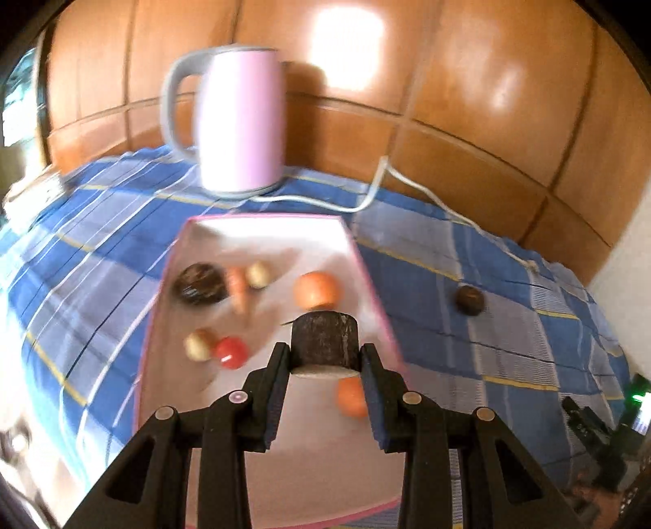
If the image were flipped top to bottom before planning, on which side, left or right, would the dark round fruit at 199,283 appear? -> left
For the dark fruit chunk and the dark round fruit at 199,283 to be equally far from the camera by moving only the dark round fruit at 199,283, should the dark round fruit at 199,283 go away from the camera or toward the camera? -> toward the camera
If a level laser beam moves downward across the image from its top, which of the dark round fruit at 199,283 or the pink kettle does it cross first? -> the pink kettle
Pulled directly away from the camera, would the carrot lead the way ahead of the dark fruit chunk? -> yes
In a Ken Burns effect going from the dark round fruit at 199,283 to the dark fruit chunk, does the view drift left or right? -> right
